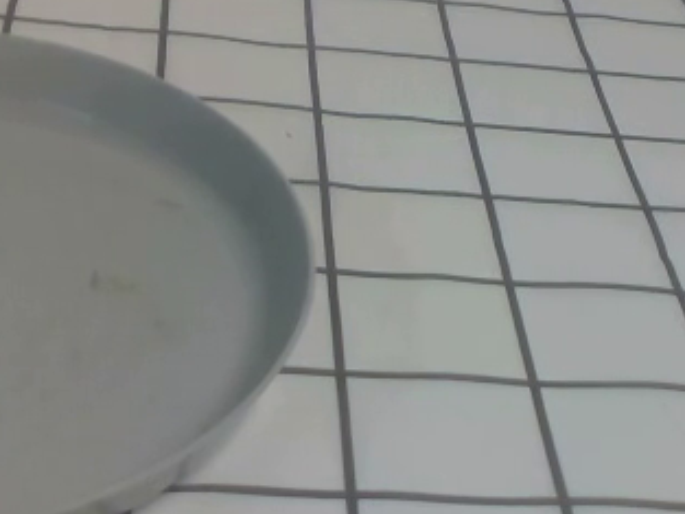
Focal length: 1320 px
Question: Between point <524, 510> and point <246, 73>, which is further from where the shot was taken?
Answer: Point <246, 73>.

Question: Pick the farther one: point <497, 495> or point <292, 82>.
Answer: Point <292, 82>.

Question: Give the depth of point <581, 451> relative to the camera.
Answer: About 0.308 m.

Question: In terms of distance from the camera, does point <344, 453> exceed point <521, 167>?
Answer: No.

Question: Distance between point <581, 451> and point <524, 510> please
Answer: About 0.026 m.

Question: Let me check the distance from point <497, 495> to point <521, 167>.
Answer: About 0.138 m.

